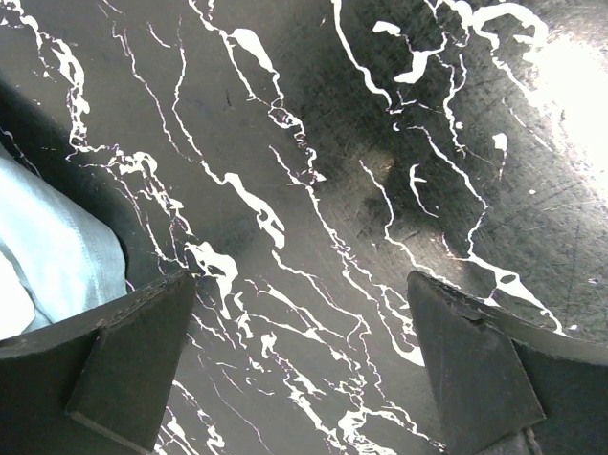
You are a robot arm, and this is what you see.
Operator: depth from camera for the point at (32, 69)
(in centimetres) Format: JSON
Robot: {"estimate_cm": 23.8}
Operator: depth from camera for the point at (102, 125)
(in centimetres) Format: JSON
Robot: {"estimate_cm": 23.4}
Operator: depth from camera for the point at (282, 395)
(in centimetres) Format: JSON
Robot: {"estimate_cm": 26.3}
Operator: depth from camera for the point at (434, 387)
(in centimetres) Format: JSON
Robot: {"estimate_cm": 12.1}
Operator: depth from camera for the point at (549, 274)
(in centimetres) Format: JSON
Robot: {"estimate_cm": 17.0}
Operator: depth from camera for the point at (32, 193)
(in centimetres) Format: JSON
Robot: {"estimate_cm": 24.0}
